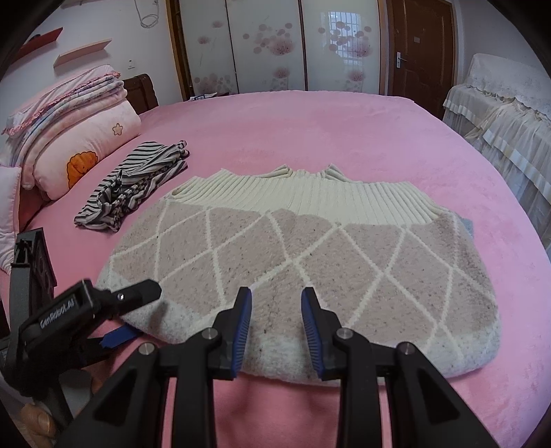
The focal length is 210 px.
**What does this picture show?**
A black gripper is held over a pink bed where a grey-beige garment with pale diagonal lines is spread out, with a black-and-white striped cloth and a pile of bedding nearby.

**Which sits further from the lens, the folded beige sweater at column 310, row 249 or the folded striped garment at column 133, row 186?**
the folded striped garment

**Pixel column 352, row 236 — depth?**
approx. 21.8cm

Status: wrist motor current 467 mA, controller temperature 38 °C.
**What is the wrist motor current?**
The wrist motor current is 467 mA.

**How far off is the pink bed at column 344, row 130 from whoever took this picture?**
approx. 52.3cm

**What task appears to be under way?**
It looks like clothes are being folded.

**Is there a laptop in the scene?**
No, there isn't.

